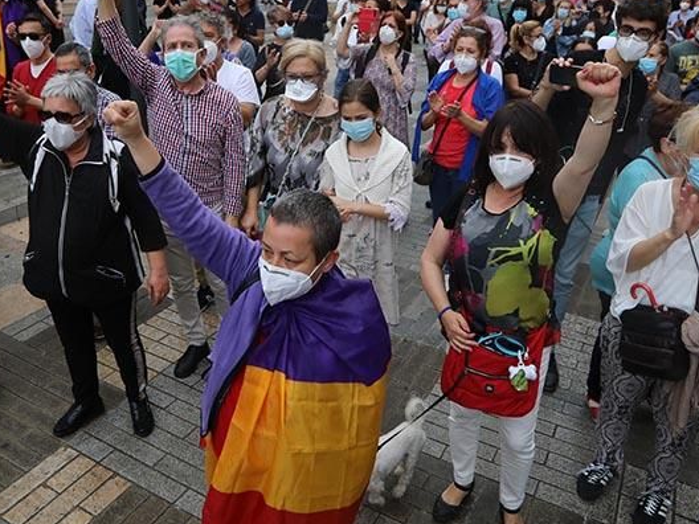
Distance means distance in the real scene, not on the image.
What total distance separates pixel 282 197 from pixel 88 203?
4.54ft

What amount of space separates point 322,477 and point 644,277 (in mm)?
1669

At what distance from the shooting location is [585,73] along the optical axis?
2614mm

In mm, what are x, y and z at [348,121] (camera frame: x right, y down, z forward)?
(-10, -746, 3305)

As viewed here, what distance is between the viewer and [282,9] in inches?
362

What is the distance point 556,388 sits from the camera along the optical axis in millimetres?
4260

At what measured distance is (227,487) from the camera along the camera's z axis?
7.00 feet

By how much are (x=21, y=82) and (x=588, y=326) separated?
494cm

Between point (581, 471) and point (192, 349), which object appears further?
point (192, 349)

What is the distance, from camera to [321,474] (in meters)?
2.12

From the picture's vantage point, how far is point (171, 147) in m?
3.74

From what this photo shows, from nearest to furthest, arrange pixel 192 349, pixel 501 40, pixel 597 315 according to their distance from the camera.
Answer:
1. pixel 192 349
2. pixel 597 315
3. pixel 501 40

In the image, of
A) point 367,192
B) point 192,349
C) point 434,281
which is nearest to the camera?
point 434,281

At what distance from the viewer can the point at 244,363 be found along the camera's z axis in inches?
83.2

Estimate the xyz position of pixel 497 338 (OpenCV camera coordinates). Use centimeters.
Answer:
(60, 31, 270)

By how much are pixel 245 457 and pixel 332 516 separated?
0.38 metres

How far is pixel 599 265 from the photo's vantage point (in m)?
3.39

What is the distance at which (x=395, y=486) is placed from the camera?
3.28m

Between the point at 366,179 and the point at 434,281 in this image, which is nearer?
the point at 434,281

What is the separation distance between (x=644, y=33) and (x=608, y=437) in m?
2.91

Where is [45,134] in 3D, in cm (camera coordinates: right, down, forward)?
(-143, -60, 287)

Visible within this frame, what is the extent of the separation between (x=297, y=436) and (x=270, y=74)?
5.76m

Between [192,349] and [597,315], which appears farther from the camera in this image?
[597,315]
